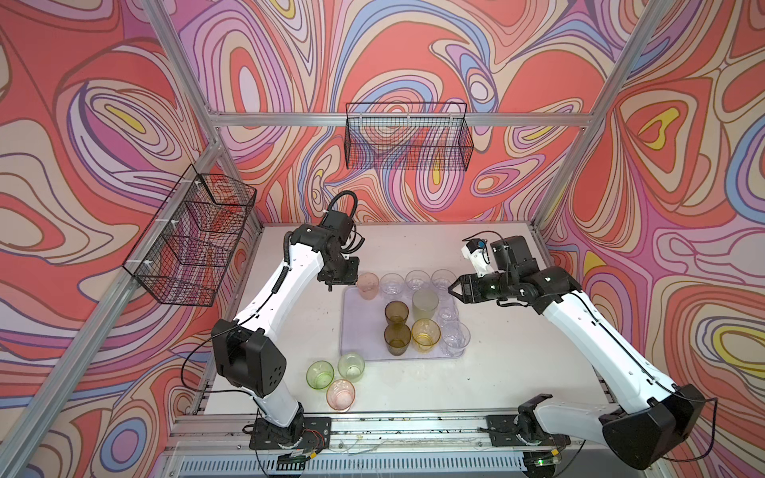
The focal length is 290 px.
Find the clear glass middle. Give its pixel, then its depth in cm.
(392, 285), 99.3 cm
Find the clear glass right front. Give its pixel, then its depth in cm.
(456, 336), 91.5 cm
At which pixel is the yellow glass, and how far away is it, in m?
(426, 333), 0.906 m
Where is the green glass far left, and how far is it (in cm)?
(320, 374), 83.8 cm
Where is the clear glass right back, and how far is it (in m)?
(440, 279), 0.986 m
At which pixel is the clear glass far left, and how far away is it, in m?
(416, 279), 0.999 m
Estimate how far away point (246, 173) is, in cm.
107.0
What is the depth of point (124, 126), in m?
0.632
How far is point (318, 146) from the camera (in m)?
1.006
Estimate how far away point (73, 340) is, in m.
0.521
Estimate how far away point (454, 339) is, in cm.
90.3
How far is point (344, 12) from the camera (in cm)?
73.7
